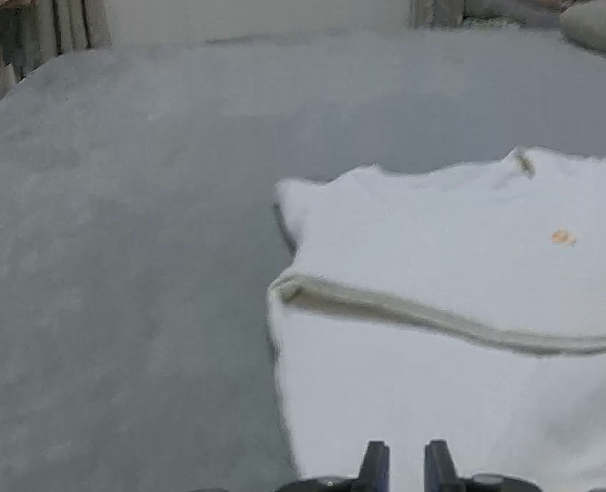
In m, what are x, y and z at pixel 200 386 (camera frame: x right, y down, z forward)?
(-0.049, 0.064, 0.248)

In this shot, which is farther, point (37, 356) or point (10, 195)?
point (10, 195)

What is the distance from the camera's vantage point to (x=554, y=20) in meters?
1.828

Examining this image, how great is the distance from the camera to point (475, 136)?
556 mm

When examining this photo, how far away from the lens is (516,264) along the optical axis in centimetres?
31.2

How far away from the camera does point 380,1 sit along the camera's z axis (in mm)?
2436

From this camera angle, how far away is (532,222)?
1.174ft

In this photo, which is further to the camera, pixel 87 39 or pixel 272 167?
pixel 87 39

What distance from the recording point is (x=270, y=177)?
469mm

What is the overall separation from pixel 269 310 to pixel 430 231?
0.418 ft

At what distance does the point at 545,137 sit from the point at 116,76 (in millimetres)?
772

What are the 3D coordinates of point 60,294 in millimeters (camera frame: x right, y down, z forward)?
(-155, 26, 325)

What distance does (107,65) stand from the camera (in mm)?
1094

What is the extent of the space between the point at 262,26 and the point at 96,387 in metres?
2.394

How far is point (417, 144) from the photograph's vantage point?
0.535 meters

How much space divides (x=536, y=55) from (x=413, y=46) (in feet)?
0.892

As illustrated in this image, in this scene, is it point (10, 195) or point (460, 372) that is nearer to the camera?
point (460, 372)

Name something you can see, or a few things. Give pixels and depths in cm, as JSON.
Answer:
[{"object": "grey bed cover", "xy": [85, 261], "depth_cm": 36.0}, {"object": "white shirt", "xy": [512, 321], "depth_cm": 26.4}]
